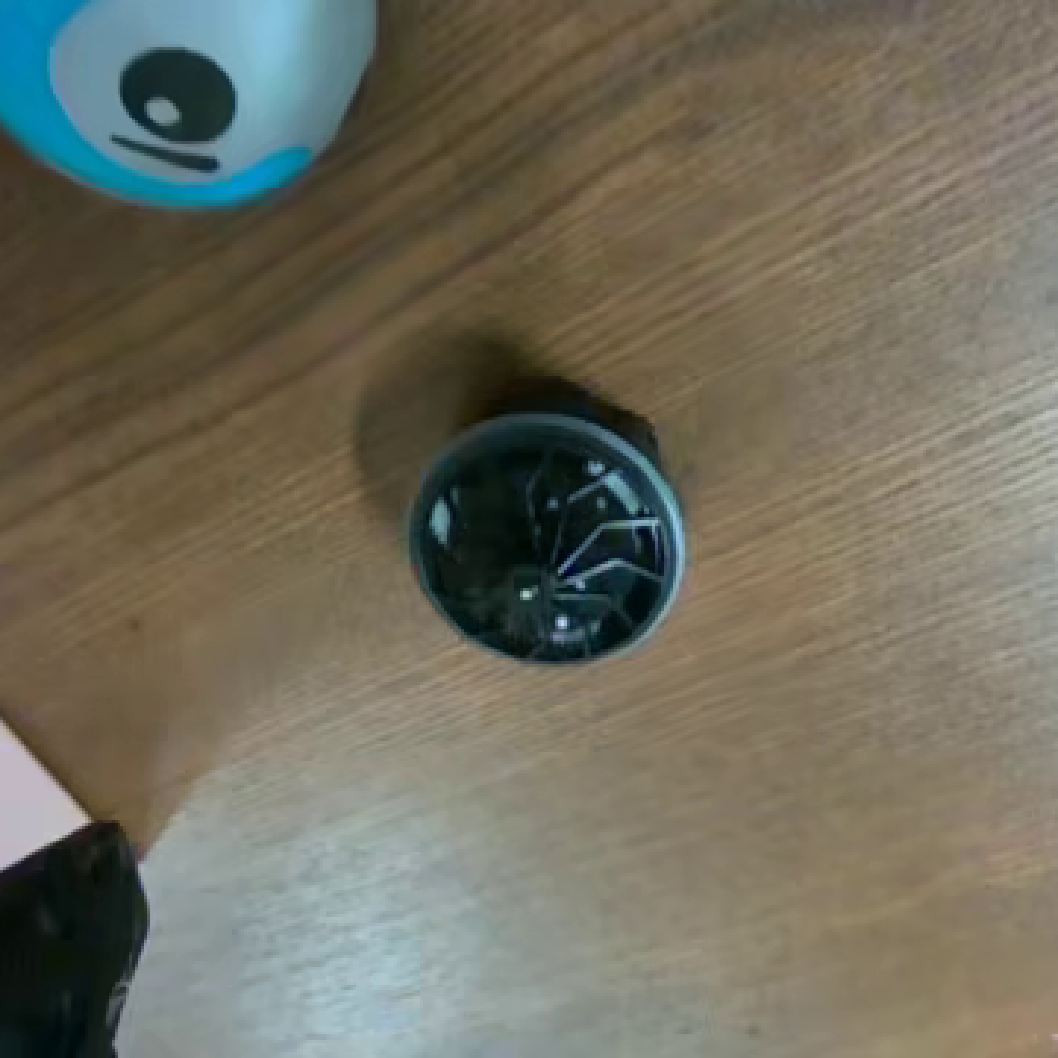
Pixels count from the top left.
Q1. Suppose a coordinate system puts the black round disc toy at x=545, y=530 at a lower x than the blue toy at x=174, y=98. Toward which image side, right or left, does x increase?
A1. Left

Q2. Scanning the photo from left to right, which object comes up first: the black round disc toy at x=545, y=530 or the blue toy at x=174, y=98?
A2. The blue toy

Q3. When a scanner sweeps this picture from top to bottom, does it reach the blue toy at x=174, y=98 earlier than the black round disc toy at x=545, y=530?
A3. Yes

